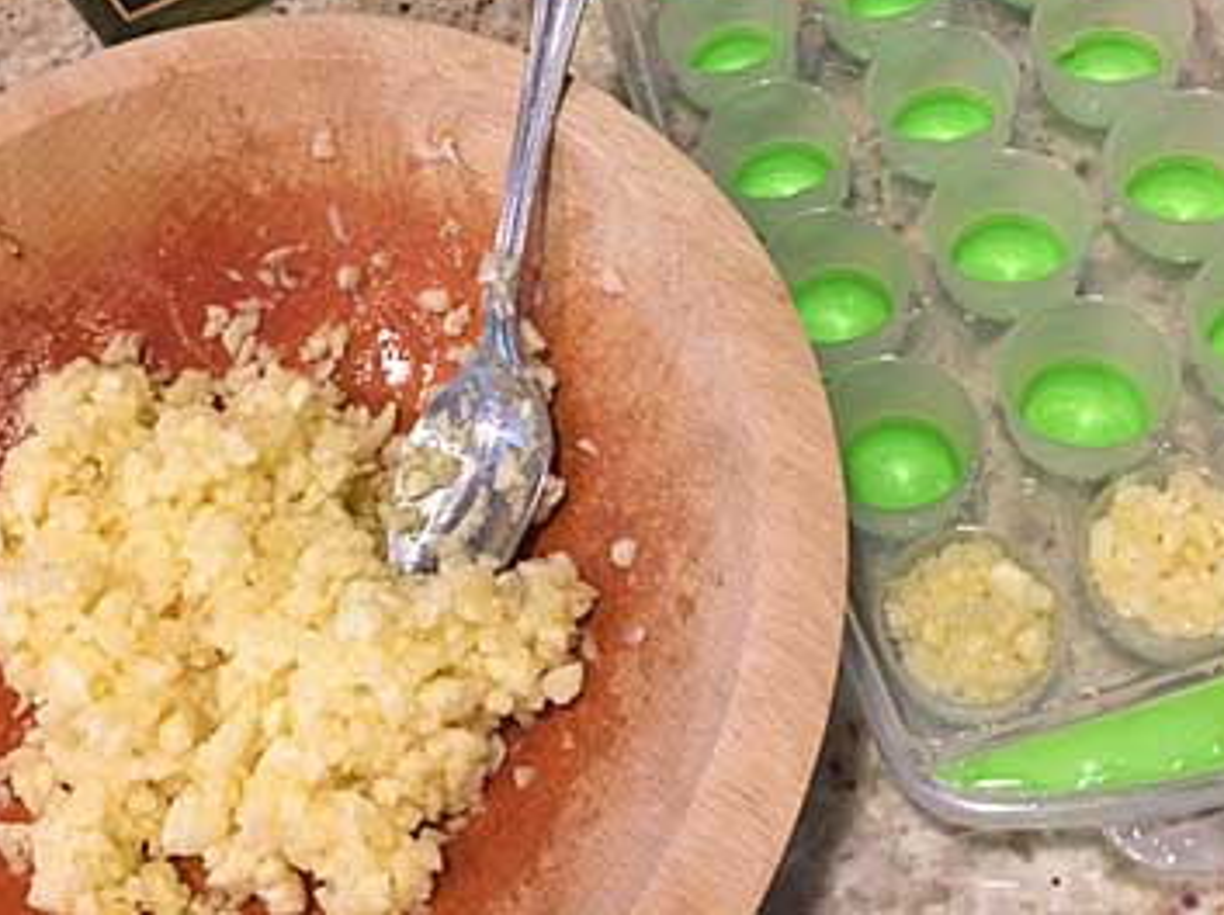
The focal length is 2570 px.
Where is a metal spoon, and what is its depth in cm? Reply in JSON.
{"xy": [497, 389], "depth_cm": 49.2}
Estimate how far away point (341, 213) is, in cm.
52.2
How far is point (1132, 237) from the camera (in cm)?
53.0
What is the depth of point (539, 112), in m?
0.483
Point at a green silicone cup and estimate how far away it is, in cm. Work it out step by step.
Pixel: (1149, 635)
Edges: (1135, 473), (1197, 660)
Size in pixels = sqrt((1197 - 1135)^2 + (660 - 473)^2) = 197 px
True size: about 3.6 cm
Distance from the camera = focal length * true size / size in pixels = 2570 * 3.6 / 197 = 47.0 cm
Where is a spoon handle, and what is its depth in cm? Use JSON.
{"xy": [553, 25], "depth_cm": 48.8}
